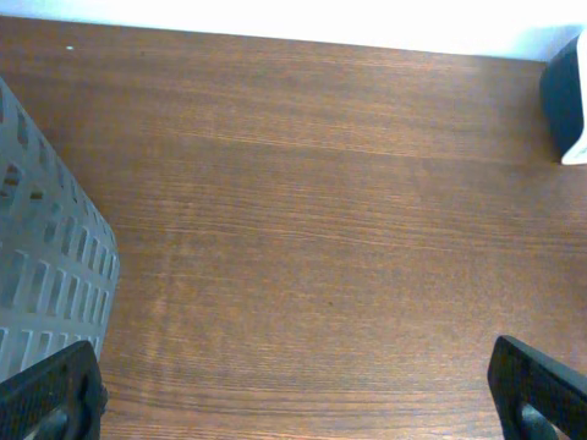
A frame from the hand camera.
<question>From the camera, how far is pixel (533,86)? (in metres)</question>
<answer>0.476 metres</answer>
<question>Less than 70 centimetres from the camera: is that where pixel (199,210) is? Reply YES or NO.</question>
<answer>YES</answer>
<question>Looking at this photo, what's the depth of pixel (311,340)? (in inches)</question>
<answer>14.6 inches</answer>
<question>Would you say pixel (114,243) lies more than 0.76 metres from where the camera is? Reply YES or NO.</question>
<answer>NO</answer>
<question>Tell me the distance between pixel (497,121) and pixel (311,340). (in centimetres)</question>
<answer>32.8 centimetres</answer>
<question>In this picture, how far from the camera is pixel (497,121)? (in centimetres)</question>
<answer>45.8 centimetres</answer>
